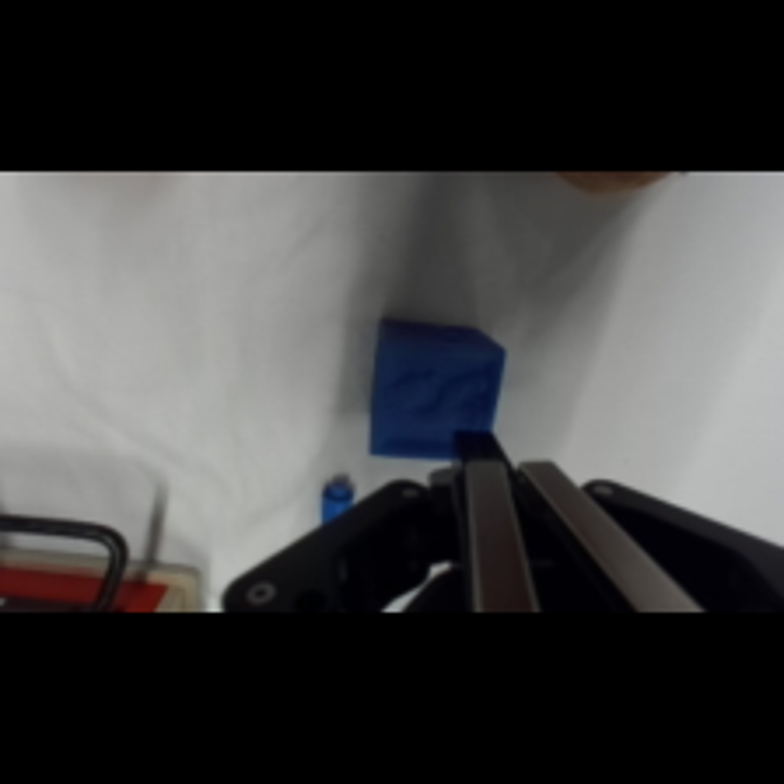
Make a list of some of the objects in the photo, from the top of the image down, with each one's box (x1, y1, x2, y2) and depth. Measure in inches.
blue cube: [371, 322, 508, 462], 7.2 in
small blue bottle: [322, 476, 354, 525], 9.4 in
black metal handle: [0, 514, 130, 612], 7.8 in

